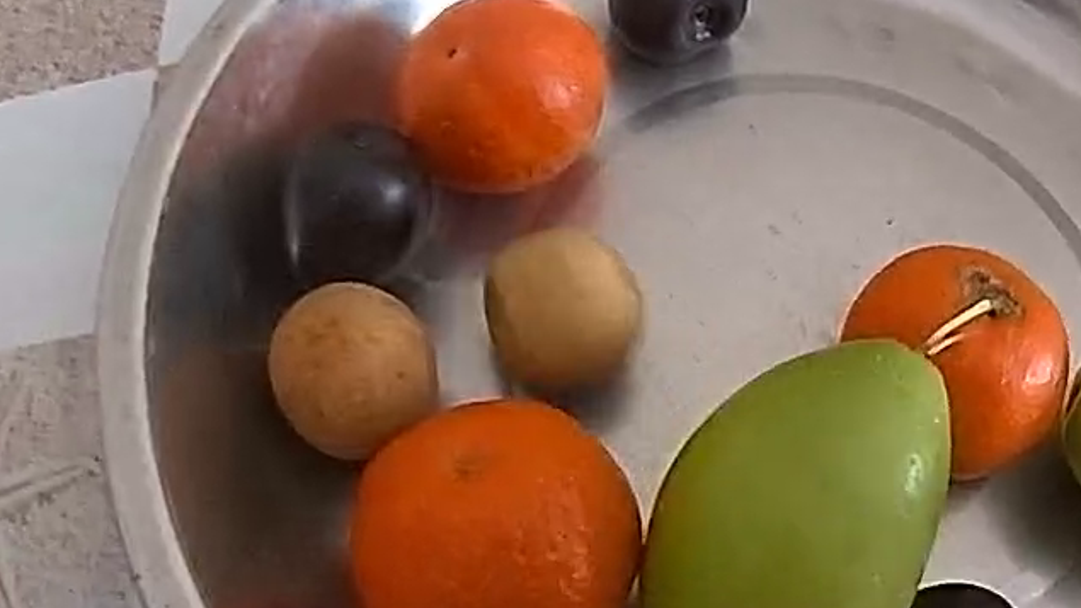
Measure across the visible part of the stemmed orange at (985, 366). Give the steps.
Physical size ≈ 3.7 cm
Edges: (896, 256), (1048, 444)
Size in pixels = √((1048 − 896)² + (444 − 256)²) = 242 px
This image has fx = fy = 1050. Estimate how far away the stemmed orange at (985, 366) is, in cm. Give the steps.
Depth = focal length × physical size / size in pixels = 1050 × 3.7 / 242 = 16.1 cm
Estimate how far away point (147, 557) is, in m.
0.121
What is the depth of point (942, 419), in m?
0.137
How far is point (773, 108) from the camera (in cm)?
20.1
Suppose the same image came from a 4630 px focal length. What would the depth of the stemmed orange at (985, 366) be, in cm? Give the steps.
Depth = focal length × physical size / size in pixels = 4630 × 3.7 / 242 = 70.8 cm
